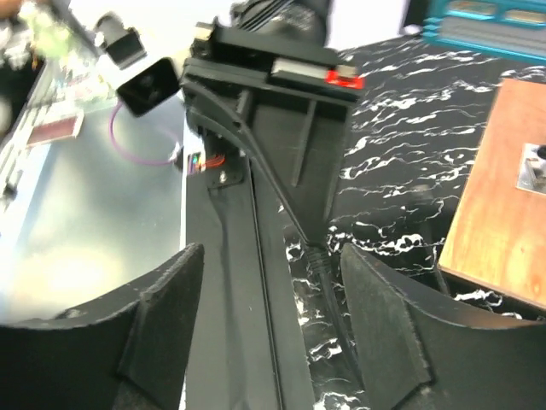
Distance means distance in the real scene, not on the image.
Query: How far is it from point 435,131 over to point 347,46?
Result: Around 35.0 centimeters.
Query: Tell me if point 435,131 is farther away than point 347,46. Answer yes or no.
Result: No.
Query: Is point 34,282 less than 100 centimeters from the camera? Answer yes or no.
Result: Yes.
